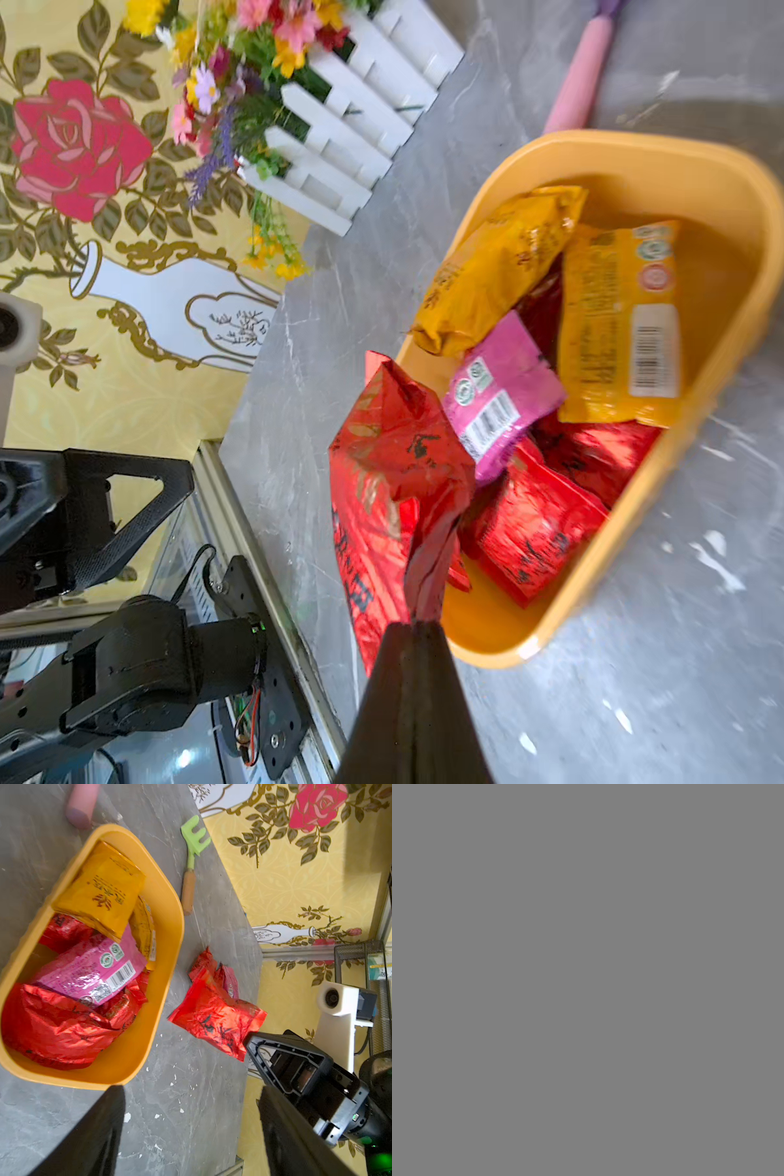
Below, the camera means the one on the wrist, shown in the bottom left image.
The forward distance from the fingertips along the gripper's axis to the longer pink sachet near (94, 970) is 124 mm.
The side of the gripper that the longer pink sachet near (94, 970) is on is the left.
